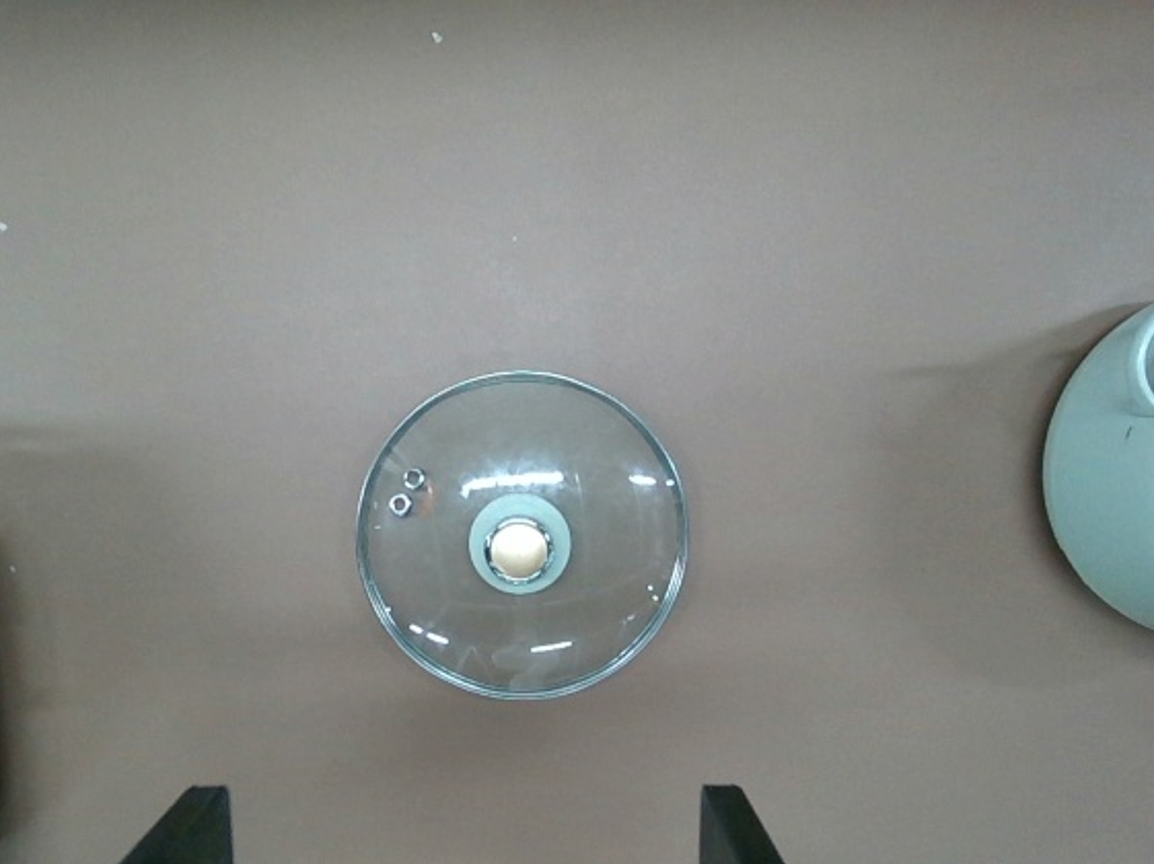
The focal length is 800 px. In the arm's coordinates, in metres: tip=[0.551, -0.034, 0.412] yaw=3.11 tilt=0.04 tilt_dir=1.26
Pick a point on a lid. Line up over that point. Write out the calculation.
Lid: at (523, 509)
Going straight down, the gripper lands at: (509, 525)
Error right in the image ≈ 0.010 m
Error up in the image ≈ 0.007 m
Image right, in the arm's axes = (cos(yaw), sin(yaw)) = (cos(3.11), sin(3.11)) = (-1.000, 0.032)
Image up, in the arm's axes = (-sin(yaw), cos(yaw)) = (-0.032, -1.000)
Move = error right × image right + error up × image up = 0.010 × (-1.000, 0.032) + 0.007 × (-0.032, -1.000) = (-0.010, -0.007) m
New position = tip + move = (0.551, -0.034) + (-0.010, -0.007) = (0.541, -0.041) m
Length of the move = √((-0.010)² + (-0.007)²) = 0.012 m
Lined up already (within 0.02 m)? 0.012 < 0.02, so yes
